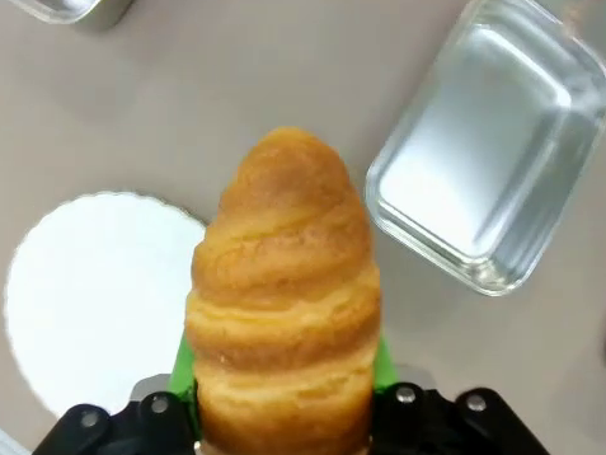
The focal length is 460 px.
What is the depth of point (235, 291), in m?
0.103
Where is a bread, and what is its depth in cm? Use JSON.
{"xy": [286, 298], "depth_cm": 10.2}
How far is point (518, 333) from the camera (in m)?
0.320
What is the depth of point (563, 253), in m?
0.309
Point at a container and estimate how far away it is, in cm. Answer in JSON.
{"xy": [487, 145], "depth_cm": 30.7}
